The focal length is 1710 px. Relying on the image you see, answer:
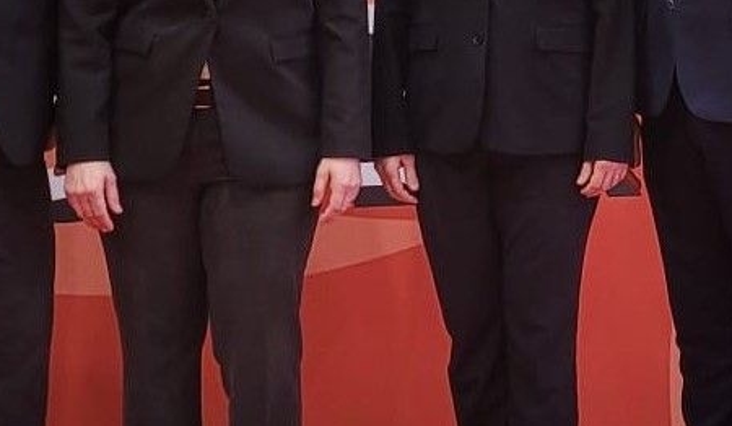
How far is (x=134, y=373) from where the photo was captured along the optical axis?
322cm

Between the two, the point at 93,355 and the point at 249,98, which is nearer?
the point at 249,98

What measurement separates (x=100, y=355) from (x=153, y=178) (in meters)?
0.74

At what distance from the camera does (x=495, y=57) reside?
10.4 ft

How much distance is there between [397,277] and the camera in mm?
3875

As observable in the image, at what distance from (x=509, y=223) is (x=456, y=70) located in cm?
32

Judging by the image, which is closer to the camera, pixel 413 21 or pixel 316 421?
pixel 413 21

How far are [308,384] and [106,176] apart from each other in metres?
0.96

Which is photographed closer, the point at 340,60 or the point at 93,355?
the point at 340,60

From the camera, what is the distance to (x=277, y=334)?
318cm

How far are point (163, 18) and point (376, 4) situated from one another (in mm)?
422

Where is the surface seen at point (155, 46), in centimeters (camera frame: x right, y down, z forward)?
(-38, -30, 307)

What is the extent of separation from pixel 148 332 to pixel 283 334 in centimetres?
25

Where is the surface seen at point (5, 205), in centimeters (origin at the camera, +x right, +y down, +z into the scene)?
(-67, -1, 316)

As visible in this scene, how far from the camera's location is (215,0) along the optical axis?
10.0 feet

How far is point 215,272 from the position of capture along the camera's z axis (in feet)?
10.4

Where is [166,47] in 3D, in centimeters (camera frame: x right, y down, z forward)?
(-36, -30, 307)

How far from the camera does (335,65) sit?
3.14m

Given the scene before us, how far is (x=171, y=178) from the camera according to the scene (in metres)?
3.12

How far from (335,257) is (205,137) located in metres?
0.81

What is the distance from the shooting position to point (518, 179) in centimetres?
324
